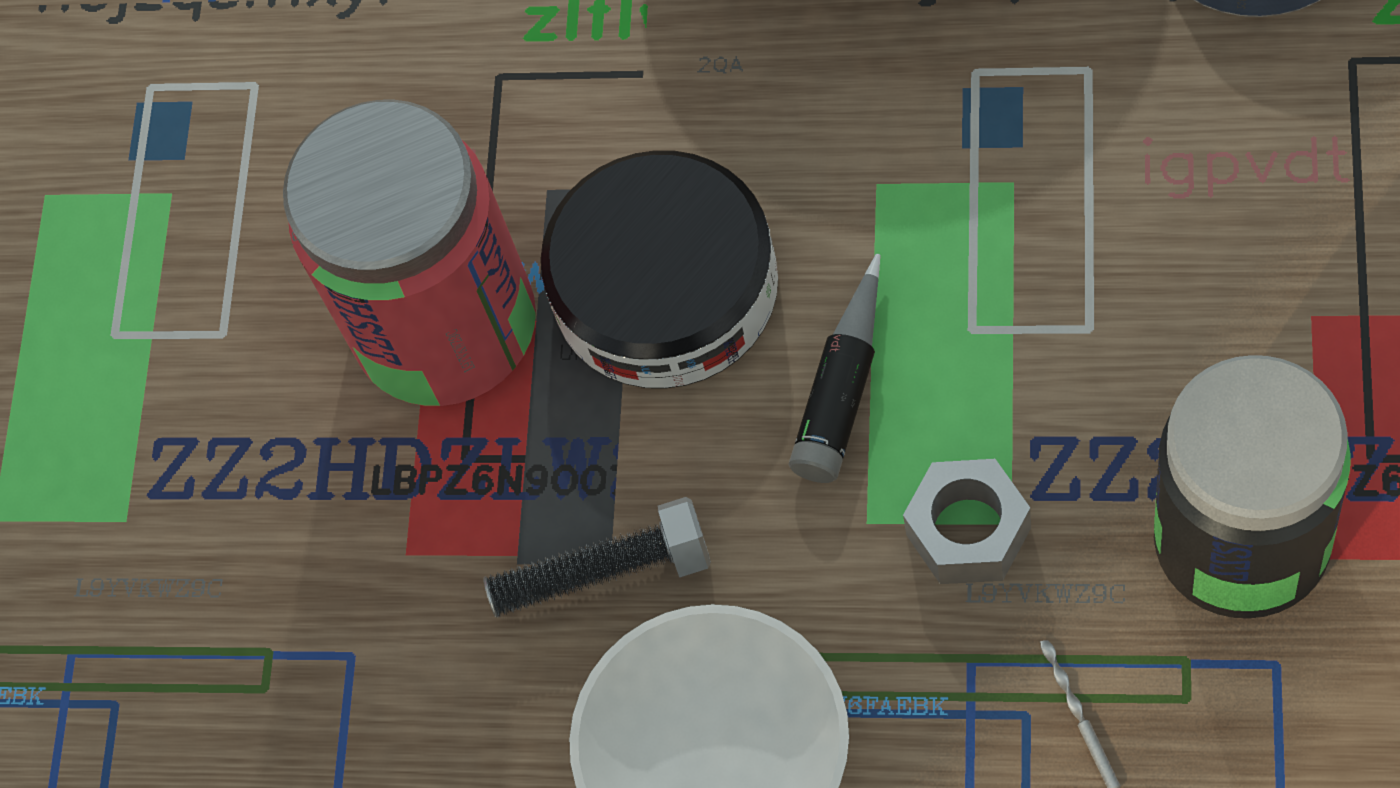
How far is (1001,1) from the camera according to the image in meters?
1.095

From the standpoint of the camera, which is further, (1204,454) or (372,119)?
(372,119)

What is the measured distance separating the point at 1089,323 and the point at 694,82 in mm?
184

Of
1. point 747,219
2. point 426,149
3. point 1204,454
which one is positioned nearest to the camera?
point 1204,454

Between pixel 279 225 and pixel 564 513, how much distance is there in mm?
169

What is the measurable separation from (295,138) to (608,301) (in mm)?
165

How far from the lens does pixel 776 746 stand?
0.982 m

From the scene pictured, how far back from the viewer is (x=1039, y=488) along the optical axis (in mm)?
1013

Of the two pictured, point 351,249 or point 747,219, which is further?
point 747,219

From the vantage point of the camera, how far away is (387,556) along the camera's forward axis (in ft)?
3.390

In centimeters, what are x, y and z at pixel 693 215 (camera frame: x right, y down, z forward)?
(-0.2, -6.5, 103.4)

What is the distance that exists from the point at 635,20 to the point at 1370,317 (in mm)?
306

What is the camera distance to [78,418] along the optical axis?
1072mm

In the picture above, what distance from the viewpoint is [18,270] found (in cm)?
110.1

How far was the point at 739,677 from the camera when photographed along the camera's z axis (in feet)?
3.254

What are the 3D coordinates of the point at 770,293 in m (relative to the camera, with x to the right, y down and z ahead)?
(0.026, -0.037, 1.039)

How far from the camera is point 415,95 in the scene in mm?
1111
